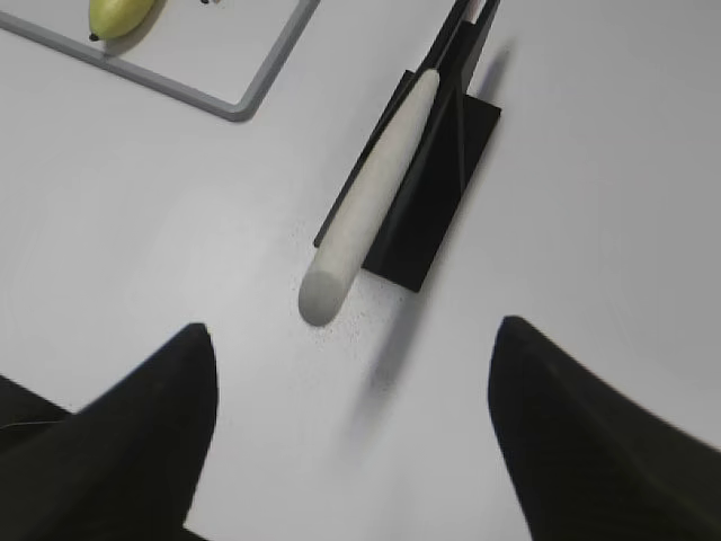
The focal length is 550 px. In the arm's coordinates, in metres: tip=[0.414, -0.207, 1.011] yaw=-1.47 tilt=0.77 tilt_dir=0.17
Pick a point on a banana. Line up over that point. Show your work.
Banana: pixel (114, 17)
Spot straight below the gripper: (379, 416)
Error right in the picture ~ -0.179 m
Error up in the picture ~ 0.271 m
Picture right, in the arm's axes = (cos(yaw), sin(yaw)) = (cos(-1.47), sin(-1.47)) = (0.101, -0.995)
Picture up, in the arm's axes = (-sin(yaw), cos(yaw)) = (0.995, 0.101)
Move = error right * picture right + error up * picture up = -0.179 * (0.101, -0.995) + 0.271 * (0.995, 0.101) = (0.252, 0.205) m
Goal = tip + move = (0.414, -0.207) + (0.252, 0.205) = (0.666, -0.002) m
Distance to move = sqrt(0.252**2 + 0.205**2) = 0.325 m
Lined up before moving (within 0.02 m)? 0.325 >= 0.02, so no
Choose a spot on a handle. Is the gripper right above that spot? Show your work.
Handle: pixel (358, 219)
Spot straight below the gripper: (379, 416)
Error right in the picture ~ -0.004 m
Error up in the picture ~ 0.071 m
Picture right, in the arm's axes = (cos(yaw), sin(yaw)) = (cos(-1.47), sin(-1.47)) = (0.101, -0.995)
Picture up, in the arm's axes = (-sin(yaw), cos(yaw)) = (0.995, 0.101)
Move = error right * picture right + error up * picture up = -0.004 * (0.101, -0.995) + 0.071 * (0.995, 0.101) = (0.070, 0.011) m
Goal = tip + move = (0.414, -0.207) + (0.070, 0.011) = (0.484, -0.196) m
Distance to move = sqrt(0.070**2 + 0.011**2) = 0.071 m
Lined up (within 0.02 m)? 0.071 >= 0.02, so no
